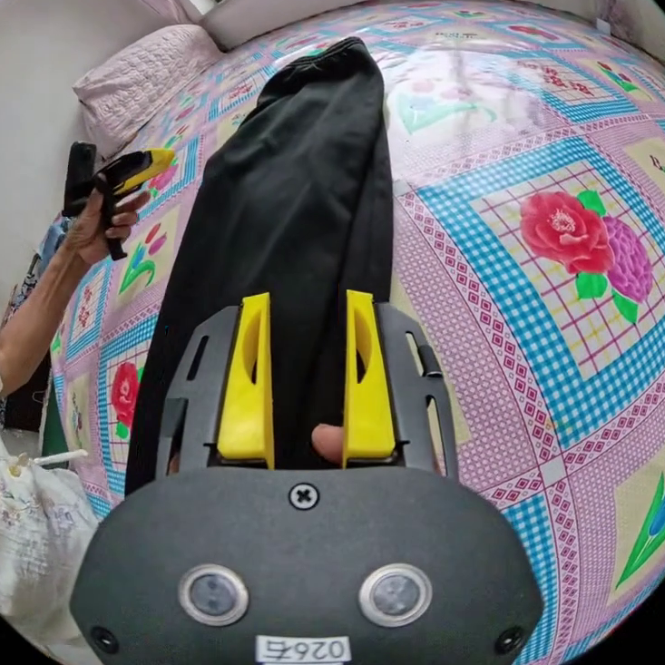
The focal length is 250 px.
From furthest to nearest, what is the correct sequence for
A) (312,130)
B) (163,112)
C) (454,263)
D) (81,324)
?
(163,112), (81,324), (312,130), (454,263)

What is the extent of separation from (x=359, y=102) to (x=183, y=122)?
702 millimetres

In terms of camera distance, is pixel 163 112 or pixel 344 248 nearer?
pixel 344 248

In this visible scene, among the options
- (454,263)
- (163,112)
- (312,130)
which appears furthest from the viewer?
(163,112)

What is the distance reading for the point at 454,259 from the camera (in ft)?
0.604

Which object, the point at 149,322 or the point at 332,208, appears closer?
the point at 332,208

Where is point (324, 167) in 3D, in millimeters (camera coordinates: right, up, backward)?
(-6, 166, -225)

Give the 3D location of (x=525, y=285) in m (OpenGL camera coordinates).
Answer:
(0.145, 0.031, -0.159)

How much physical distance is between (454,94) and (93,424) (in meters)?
0.746

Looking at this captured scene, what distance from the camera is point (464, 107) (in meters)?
0.215

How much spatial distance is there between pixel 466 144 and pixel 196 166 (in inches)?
18.42

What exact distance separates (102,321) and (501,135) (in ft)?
2.206

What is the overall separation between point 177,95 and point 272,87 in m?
1.269

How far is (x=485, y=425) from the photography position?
15.0 cm

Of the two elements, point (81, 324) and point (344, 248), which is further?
point (81, 324)

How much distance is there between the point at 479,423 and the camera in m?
0.152

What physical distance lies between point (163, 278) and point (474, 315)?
37.2 centimetres

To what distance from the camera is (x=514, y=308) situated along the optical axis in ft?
0.522

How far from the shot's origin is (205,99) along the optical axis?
56.9cm

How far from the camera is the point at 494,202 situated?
7.13 inches

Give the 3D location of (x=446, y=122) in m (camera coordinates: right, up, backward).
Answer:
(0.140, 0.235, -0.218)

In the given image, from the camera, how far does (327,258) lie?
202 mm

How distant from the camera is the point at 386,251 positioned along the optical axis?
7.83 inches
